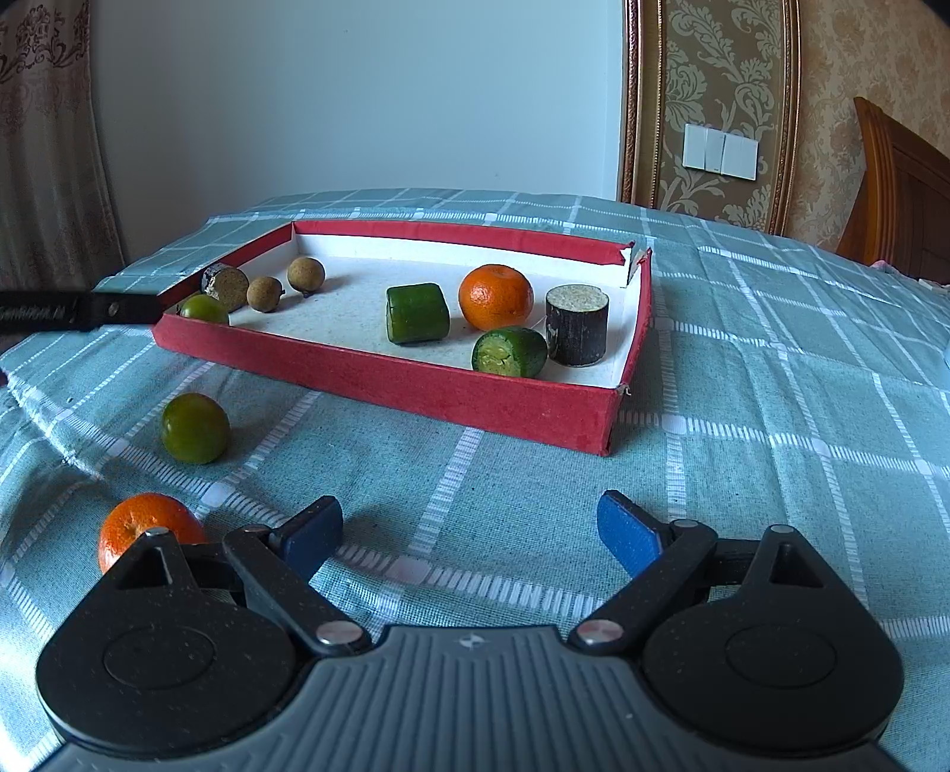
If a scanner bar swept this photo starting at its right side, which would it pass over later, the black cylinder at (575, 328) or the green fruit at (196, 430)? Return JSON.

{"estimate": "the green fruit"}

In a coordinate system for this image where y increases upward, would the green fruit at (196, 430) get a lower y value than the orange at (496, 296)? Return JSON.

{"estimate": "yes"}

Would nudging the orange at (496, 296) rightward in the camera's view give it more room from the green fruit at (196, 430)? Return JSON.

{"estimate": "yes"}

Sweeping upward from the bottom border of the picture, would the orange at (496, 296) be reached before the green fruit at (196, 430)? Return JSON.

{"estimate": "no"}

